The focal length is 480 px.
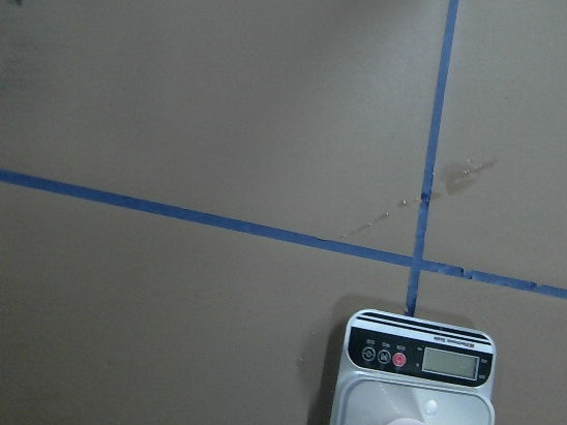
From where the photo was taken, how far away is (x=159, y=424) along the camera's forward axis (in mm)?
414

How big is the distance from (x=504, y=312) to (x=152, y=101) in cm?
39.4

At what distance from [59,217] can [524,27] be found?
0.497m

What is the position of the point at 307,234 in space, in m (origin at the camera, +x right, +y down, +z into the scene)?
(0.023, 0.020, 0.448)

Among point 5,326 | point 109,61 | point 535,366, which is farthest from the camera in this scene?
point 535,366

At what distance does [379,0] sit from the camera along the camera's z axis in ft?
1.562

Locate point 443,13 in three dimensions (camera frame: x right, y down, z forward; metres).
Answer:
(0.164, -0.204, 0.487)

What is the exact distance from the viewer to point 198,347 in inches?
16.72

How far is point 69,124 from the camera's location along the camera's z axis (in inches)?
16.54

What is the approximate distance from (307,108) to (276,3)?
10.5 cm

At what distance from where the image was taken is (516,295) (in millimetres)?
478

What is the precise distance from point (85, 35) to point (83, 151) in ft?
0.339

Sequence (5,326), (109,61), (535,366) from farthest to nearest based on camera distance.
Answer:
(535,366), (109,61), (5,326)

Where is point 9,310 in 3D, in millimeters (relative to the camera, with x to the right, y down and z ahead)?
(-225, 81, 403)

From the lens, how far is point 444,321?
46.3 centimetres

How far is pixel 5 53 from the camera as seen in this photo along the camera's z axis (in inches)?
16.35

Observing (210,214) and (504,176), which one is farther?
(504,176)

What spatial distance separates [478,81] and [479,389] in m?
0.303

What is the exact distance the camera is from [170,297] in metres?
0.424

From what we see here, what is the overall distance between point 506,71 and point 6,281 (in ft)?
1.681

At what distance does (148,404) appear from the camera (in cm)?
41.4

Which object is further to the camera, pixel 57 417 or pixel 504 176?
pixel 504 176

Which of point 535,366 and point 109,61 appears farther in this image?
point 535,366
